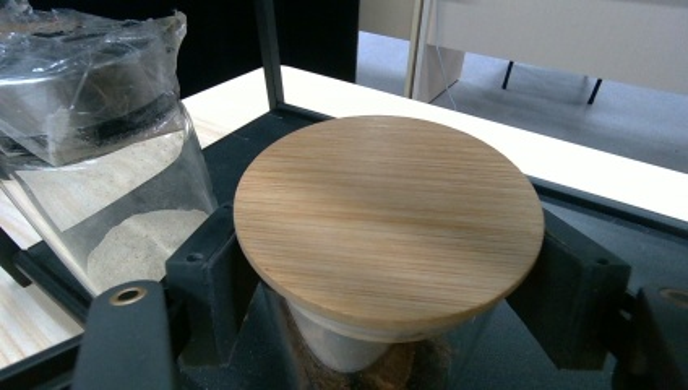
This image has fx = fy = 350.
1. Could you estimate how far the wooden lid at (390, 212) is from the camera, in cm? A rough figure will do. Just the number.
7
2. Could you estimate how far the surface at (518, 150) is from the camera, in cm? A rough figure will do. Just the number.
28
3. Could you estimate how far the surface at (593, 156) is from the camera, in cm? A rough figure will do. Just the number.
27
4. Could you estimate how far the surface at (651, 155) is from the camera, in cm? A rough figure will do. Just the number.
144
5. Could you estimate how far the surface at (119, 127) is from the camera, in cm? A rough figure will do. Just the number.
10
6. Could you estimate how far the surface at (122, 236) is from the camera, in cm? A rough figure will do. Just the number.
11
